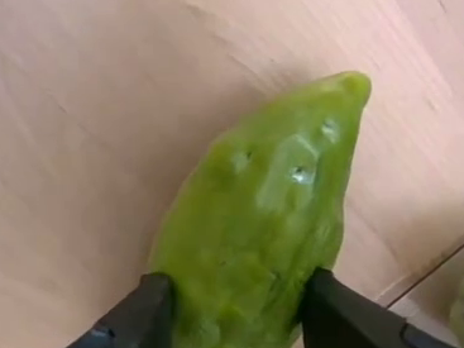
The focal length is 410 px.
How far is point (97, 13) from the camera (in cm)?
11.2
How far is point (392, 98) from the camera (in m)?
0.127
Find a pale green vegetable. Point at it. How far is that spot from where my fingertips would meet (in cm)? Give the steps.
Where the fingertips would meet: pixel (234, 290), depth ≈ 10.9 cm
Pale green vegetable: pixel (262, 209), depth ≈ 9.1 cm
Ahead = object depth − fingertip depth = 9.1 − 10.9 = -1.8 cm
Right of the fingertips ≈ 0.4 cm
Down from the fingertips ≈ -2.1 cm
Distance = √(ahead² + right² + down²) = √((-1.8)² + 0.4² + (-2.1)²) = 2.8 cm
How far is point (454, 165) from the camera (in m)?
0.137
